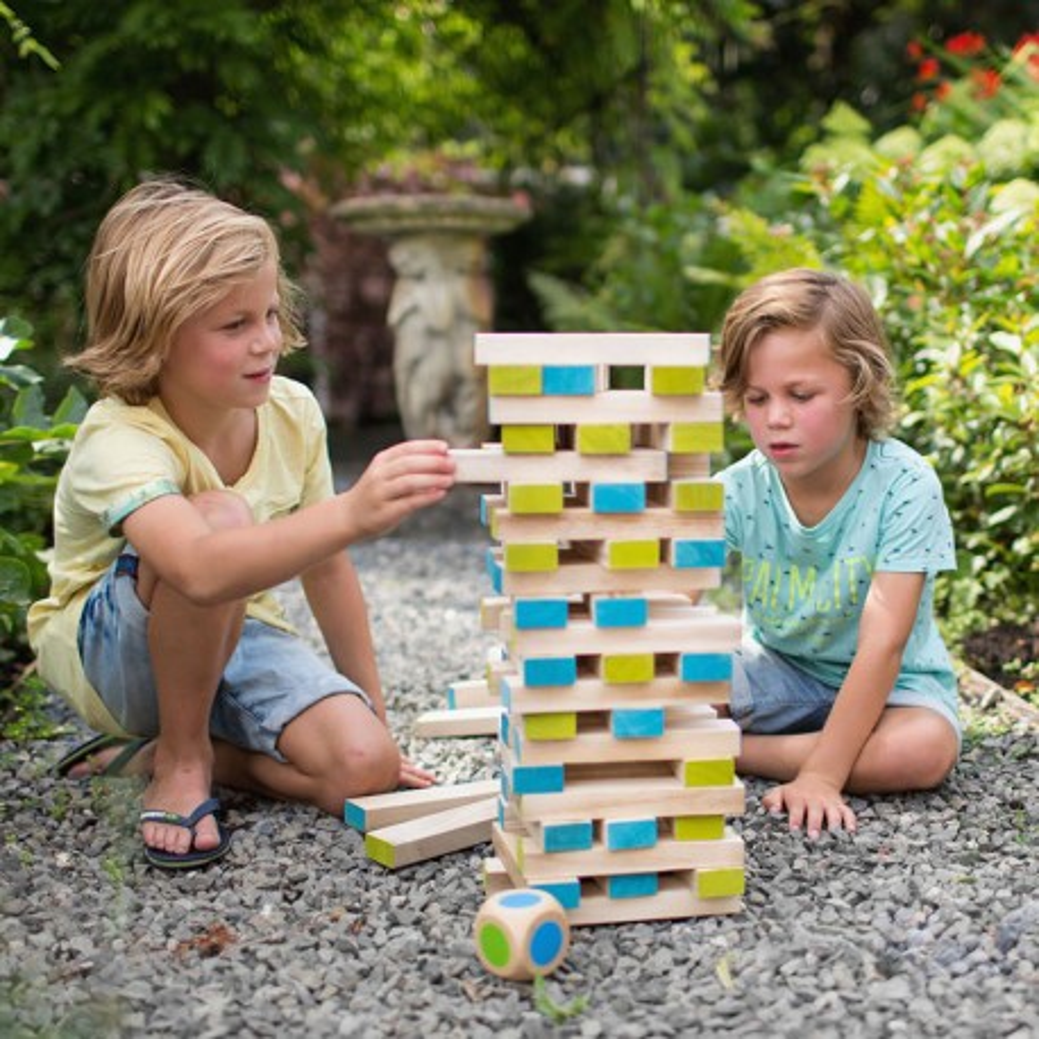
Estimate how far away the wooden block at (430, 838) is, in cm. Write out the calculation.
Opposite edges: (365, 853), (496, 817)
True span ~ 24.5 cm
Apparent span = sqrt((496 - 365)**2 + (853 - 817)**2) = 136 px
Focal length ~ 1390 px
Distance = focal length * true span / apparent span = 1390 * 24.5 / 136 = 250.4 cm
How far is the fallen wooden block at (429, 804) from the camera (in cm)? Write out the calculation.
Opposite edges: (343, 816), (498, 793)
True span ~ 30.2 cm
Apparent span = sqrt((498 - 343)**2 + (816 - 793)**2) = 157 px
Distance = focal length * true span / apparent span = 1390 * 30.2 / 157 = 267.4 cm
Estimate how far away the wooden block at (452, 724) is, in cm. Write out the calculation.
Opposite edges: (414, 725), (499, 721)
True span ~ 19.9 cm
Apparent span = sqrt((499 - 414)**2 + (725 - 721)**2) = 85 px
Distance = focal length * true span / apparent span = 1390 * 19.9 / 85 = 325.4 cm
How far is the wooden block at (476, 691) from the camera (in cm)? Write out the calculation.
Opposite edges: (447, 697), (497, 693)
True span ~ 12.3 cm
Apparent span = sqrt((497 - 447)**2 + (697 - 693)**2) = 50 px
Distance = focal length * true span / apparent span = 1390 * 12.3 / 50 = 341.9 cm
